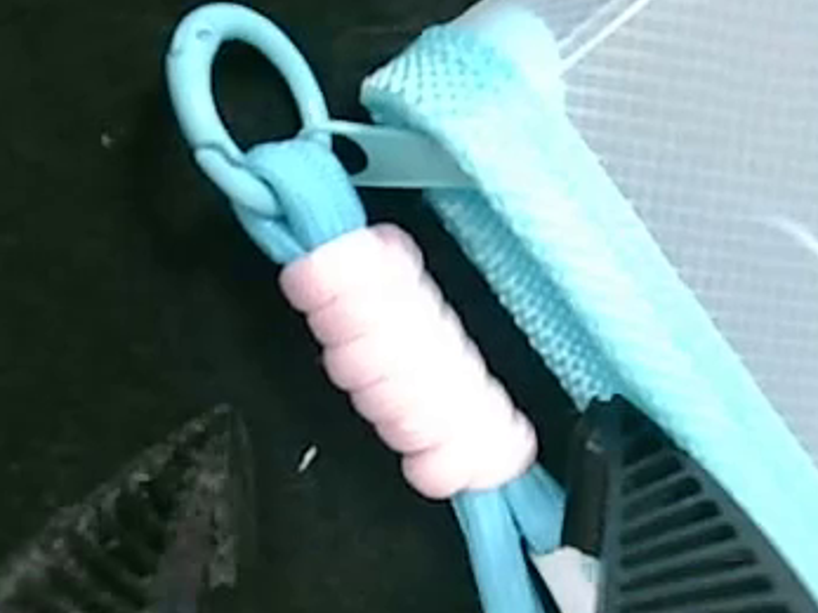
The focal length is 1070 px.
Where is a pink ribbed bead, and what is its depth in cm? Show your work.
Pixel: (411, 371)
Endpoints: (329, 242), (485, 487)
Size in pixels = sqrt((485 - 329)^2 + (487 - 242)^2) = 290 px
Real size: about 3.6 cm
Depth = focal length * real size / size in pixels = 1070 * 3.6 / 290 = 13.3 cm
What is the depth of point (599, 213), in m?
0.120
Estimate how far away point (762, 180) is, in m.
0.136
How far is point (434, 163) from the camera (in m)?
0.122
